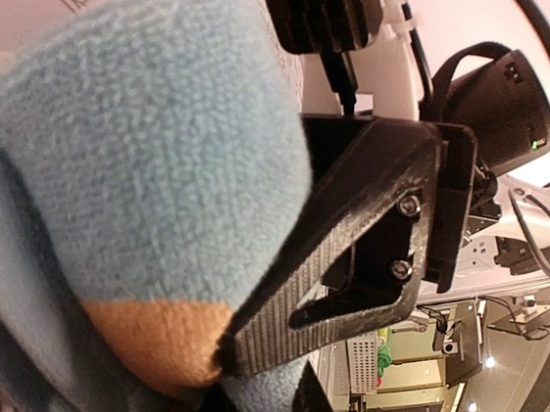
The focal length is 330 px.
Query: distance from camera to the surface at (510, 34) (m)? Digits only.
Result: 0.531
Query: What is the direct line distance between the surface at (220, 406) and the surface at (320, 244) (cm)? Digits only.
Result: 4.2
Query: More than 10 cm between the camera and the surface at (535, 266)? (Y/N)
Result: Y
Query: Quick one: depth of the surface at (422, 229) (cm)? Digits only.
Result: 9.4
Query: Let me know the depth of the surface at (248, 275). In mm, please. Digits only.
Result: 61
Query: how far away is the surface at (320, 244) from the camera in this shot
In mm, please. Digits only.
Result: 68
